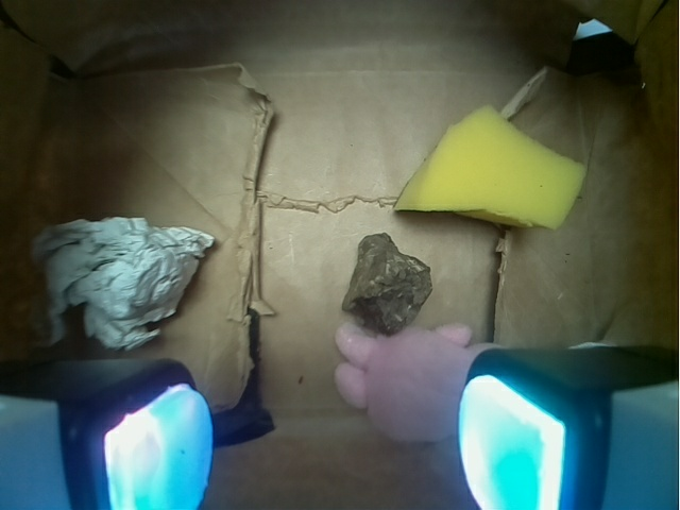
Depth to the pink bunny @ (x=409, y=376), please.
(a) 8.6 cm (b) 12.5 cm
b
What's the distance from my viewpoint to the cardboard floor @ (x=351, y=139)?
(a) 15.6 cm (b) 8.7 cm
a
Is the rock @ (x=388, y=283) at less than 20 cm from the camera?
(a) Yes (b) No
a
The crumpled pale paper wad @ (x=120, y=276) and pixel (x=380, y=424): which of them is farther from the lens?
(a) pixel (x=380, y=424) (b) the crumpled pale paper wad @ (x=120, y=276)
a
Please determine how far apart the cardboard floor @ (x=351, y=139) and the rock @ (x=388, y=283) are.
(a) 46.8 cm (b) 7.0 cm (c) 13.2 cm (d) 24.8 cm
b
